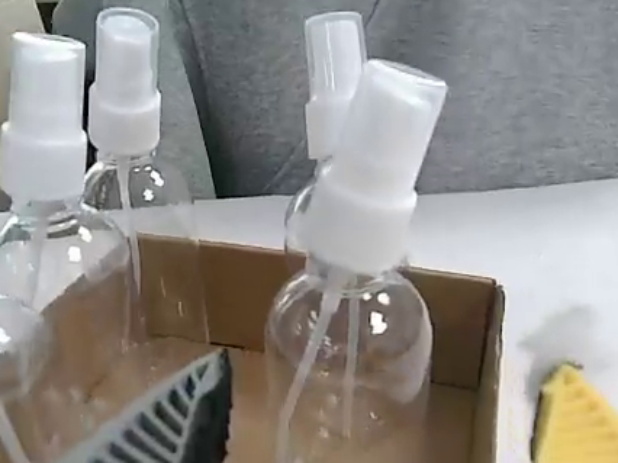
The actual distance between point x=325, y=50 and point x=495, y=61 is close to 228 millimetres.
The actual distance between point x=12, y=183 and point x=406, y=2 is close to 271 millimetres.
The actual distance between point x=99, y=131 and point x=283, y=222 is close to 198 millimetres.
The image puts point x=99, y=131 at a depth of 205 millimetres.
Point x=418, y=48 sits 392 millimetres from the camera.
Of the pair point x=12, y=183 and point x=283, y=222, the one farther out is point x=283, y=222.
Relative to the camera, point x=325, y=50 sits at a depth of 196 millimetres.
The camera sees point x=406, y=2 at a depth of 380 millimetres.
